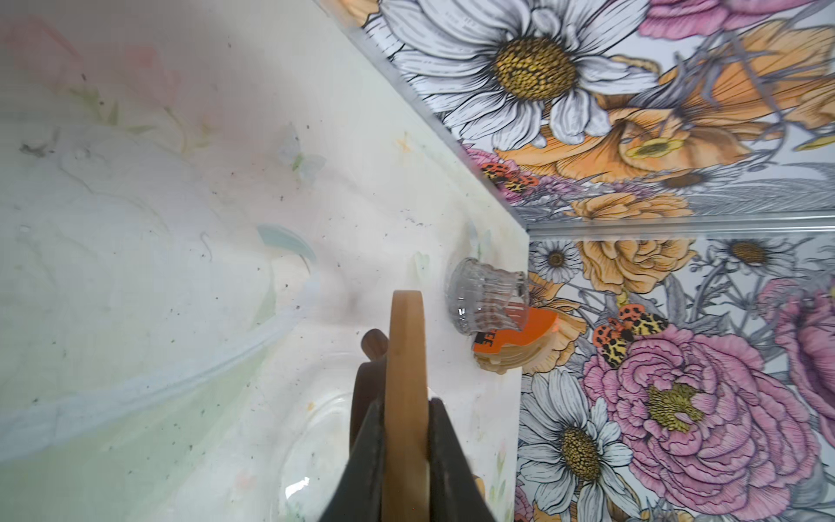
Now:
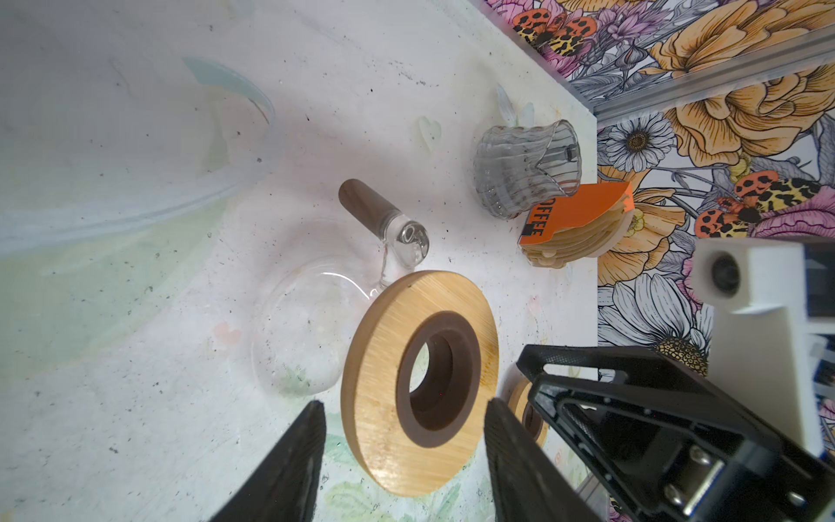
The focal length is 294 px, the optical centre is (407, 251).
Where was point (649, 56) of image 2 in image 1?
[569, 206]
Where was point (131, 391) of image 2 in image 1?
out of view
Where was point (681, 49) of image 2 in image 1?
[589, 207]
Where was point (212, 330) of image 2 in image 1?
[234, 480]
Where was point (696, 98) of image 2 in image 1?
[596, 239]
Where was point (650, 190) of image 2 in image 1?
[563, 300]
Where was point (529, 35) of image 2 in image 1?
[491, 175]
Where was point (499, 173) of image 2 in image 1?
[469, 302]
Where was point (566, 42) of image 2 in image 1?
[516, 185]
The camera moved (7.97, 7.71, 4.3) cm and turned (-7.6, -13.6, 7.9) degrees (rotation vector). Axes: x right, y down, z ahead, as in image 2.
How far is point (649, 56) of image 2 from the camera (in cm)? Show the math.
Match in image 1: (569, 206)
Lens distortion: small, but non-square pixels can throw off triangulation
Depth by eye ≈ 52.2 cm
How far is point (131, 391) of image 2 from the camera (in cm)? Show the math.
Match in image 1: out of view, so can't triangulate
Depth by eye ≈ 16.3 cm
